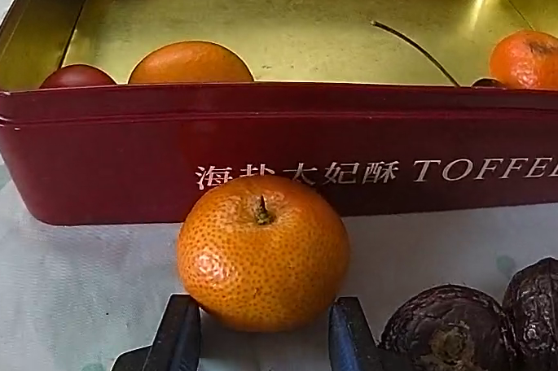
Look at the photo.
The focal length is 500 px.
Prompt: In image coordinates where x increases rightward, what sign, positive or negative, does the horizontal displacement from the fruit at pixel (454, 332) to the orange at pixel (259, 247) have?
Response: Negative

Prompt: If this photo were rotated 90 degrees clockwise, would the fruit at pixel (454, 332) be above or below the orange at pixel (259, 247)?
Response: Below

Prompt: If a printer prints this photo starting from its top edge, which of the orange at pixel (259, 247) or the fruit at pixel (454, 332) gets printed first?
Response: The orange

